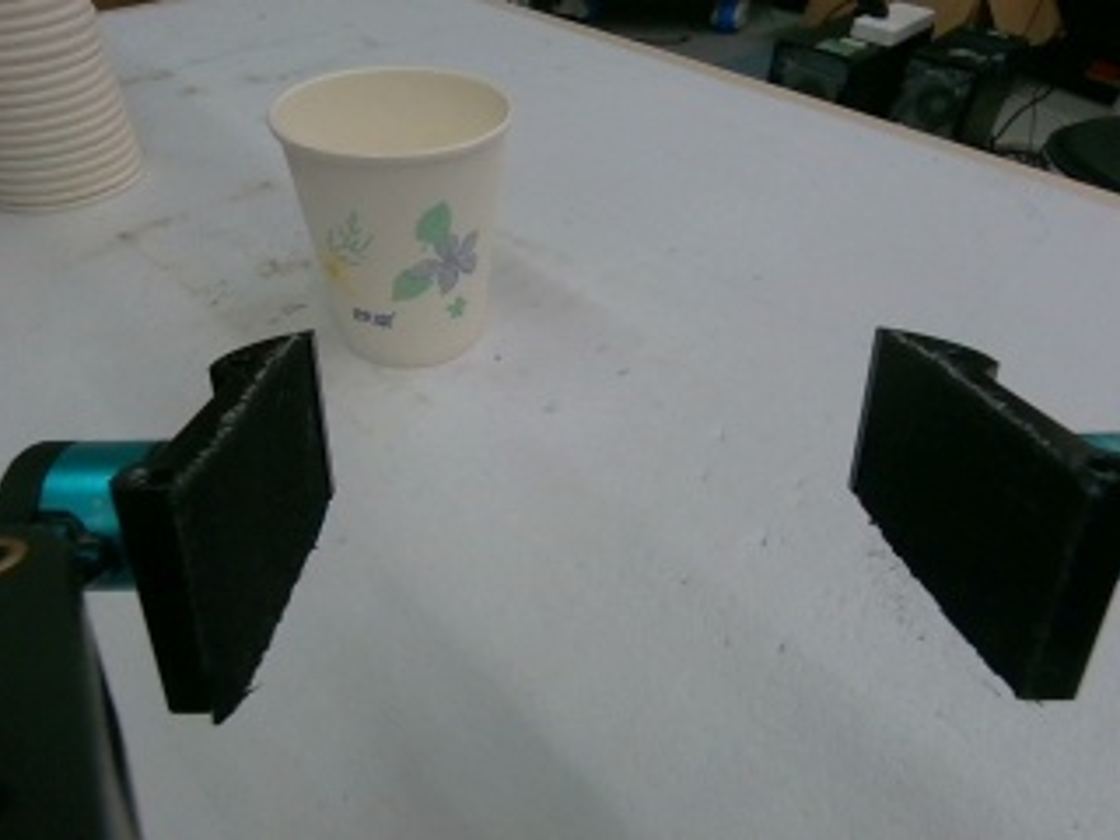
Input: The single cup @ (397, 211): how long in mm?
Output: 100 millimeters.
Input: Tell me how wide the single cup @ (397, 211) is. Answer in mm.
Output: The single cup @ (397, 211): about 58 millimeters.
